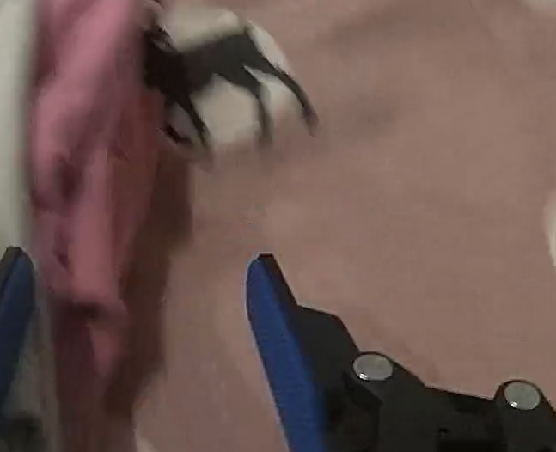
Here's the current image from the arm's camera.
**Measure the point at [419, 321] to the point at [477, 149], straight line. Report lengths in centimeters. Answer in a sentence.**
In the real scene, the point at [419, 321] and the point at [477, 149] are separated by 8 centimetres, point to point.

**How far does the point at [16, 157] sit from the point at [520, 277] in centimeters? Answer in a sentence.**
distance from the point at [520, 277] to the point at [16, 157] is roughly 15 centimetres

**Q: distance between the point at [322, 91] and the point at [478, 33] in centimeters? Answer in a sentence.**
The distance of the point at [322, 91] from the point at [478, 33] is about 8 centimetres.

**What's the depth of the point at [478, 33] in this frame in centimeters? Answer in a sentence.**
Along the camera's viewing axis, the point at [478, 33] is 22 centimetres out.

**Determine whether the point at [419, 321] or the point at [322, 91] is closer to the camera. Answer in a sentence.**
Between the point at [419, 321] and the point at [322, 91], the one that comes first in depth is the point at [419, 321].

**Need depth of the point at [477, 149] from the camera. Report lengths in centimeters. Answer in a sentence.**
The camera's distance to the point at [477, 149] comes out to 19 centimetres.

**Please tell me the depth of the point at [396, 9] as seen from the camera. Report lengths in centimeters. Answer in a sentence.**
From the lens, the point at [396, 9] is about 22 centimetres away.

